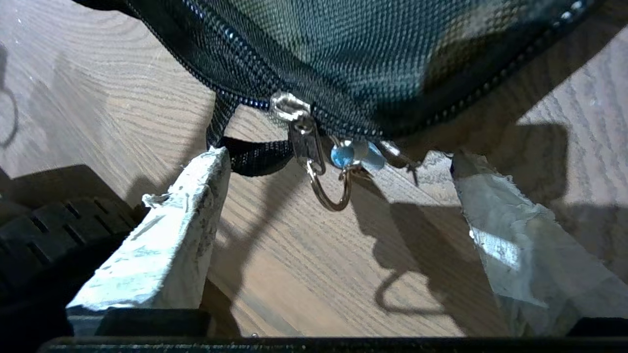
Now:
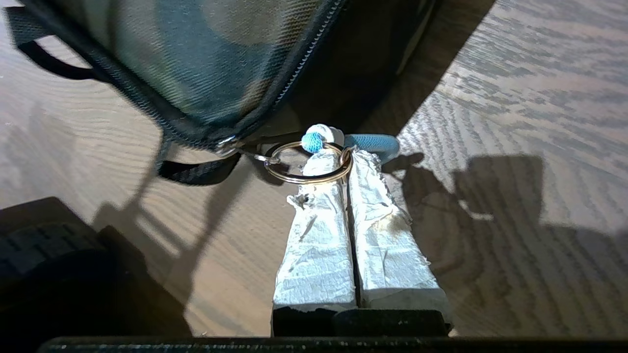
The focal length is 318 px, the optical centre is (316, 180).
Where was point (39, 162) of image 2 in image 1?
[65, 123]
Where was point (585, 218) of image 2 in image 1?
out of view
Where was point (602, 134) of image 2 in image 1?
out of view
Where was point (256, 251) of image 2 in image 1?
[326, 249]
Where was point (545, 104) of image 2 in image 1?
out of view
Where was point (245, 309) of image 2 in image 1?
[306, 314]
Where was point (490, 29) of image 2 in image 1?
out of view
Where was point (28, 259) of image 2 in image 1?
[56, 243]
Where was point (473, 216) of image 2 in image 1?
out of view
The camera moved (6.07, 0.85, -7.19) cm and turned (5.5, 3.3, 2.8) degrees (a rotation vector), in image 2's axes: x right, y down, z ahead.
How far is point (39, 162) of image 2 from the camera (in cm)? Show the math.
Match in image 1: (65, 123)
Lens distortion: small
Corrected for the turn = (65, 123) rotated by (-5.5, -3.3, -2.8) degrees = (35, 165)
Shift in x = 35 - 39 = -4 px, too small to triangulate
Estimated depth ~ 44.2 cm
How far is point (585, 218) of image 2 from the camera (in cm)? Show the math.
Match in image 1: out of view, so can't triangulate
Estimated depth ~ 23.5 cm
